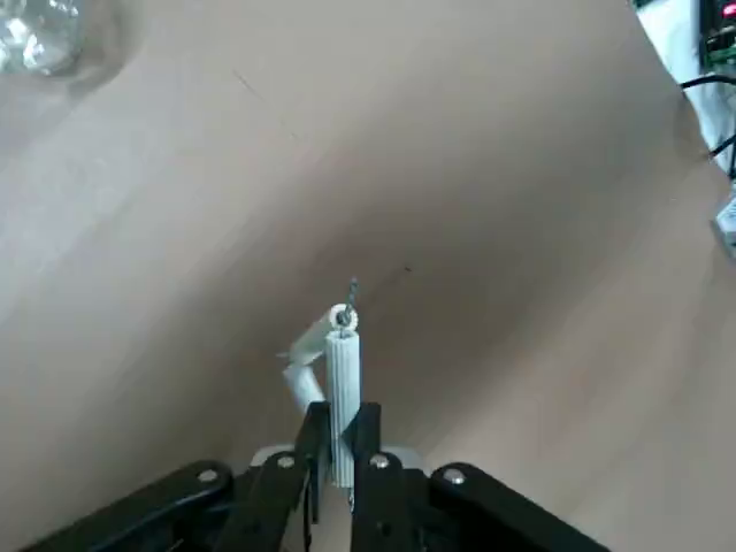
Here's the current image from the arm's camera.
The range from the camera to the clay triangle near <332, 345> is 5.5 inches.
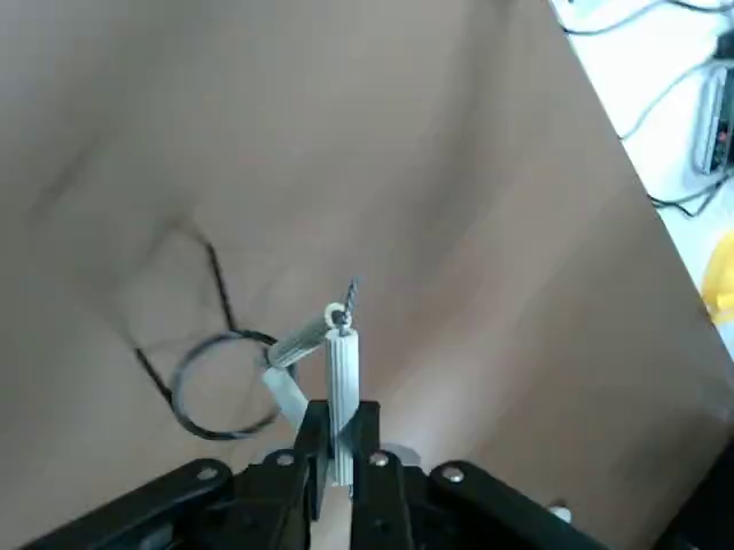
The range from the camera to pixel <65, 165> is 12.5 inches.
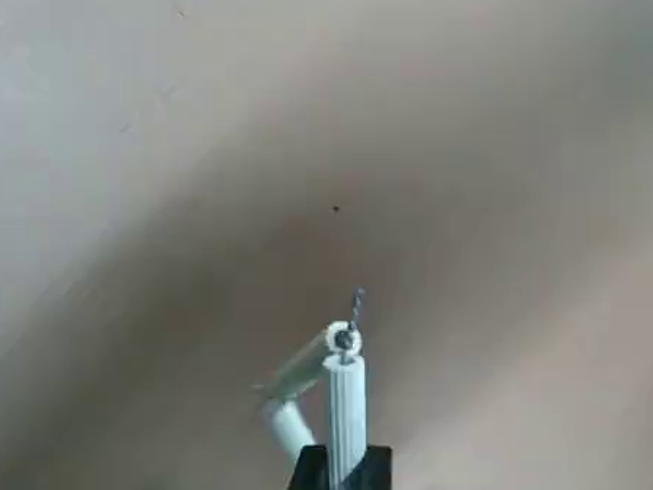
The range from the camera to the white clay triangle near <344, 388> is 5.5 inches.
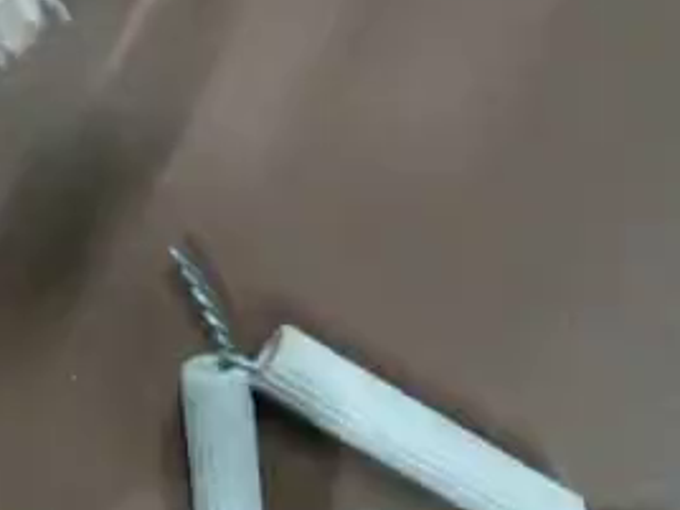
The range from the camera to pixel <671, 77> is 5.8 inches.
